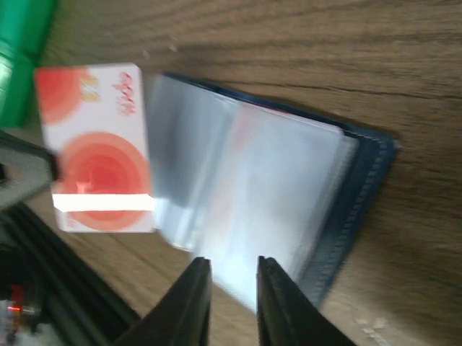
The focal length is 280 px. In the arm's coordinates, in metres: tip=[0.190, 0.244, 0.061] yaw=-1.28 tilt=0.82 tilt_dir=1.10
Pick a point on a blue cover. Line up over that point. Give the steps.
Blue cover: at (376, 151)
Spot straight below the gripper: (290, 255)
Gap right in the image: about 0.036 m
Gap up in the image: about 0.044 m
Image right, in the arm's axes = (cos(yaw), sin(yaw)) = (cos(-1.28), sin(-1.28)) = (0.287, -0.958)
Image up, in the arm's axes = (-sin(yaw), cos(yaw)) = (0.958, 0.287)
Move = gap right * image right + gap up * image up = 0.036 * (0.287, -0.958) + 0.044 * (0.958, 0.287) = (0.052, -0.022) m
Target = tip + move = (0.190, 0.244) + (0.052, -0.022) = (0.242, 0.222) m
Distance to move = sqrt(0.052^2 + (-0.022)^2) = 0.056 m
Lined up already (within 0.02 m)? 0.056 >= 0.02, so no
